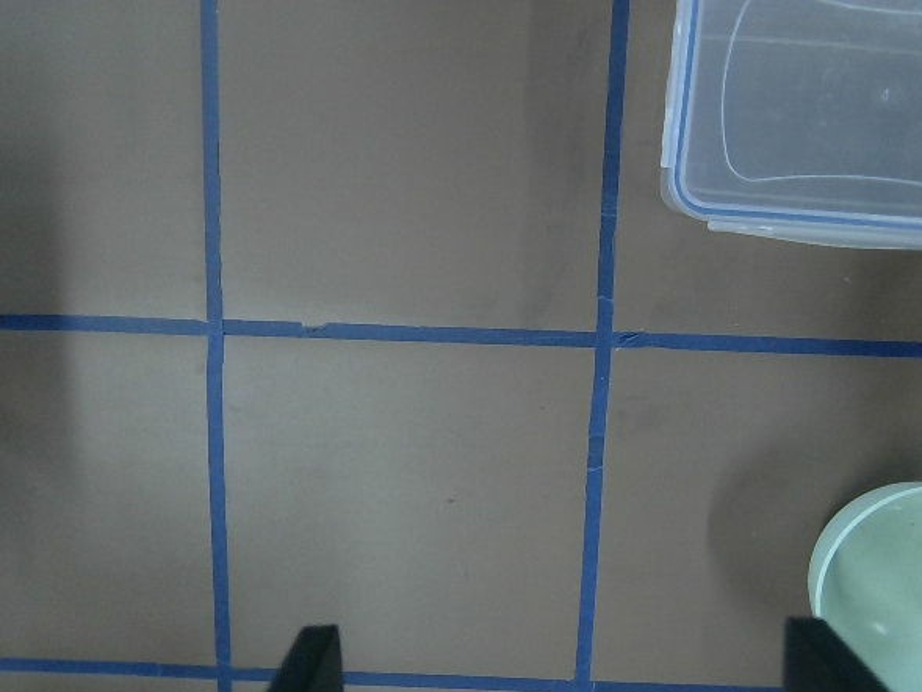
> What left-right shift would put the TCP in line with the green bowl at (x=905, y=562)? No need to be exact. Write numbers in words.
Twenty-five centimetres to the right
> Tell me how much farther the gripper must advance to line up with the green bowl at (x=905, y=562). No need to be exact. Write numbers in words.
Thirty-one centimetres
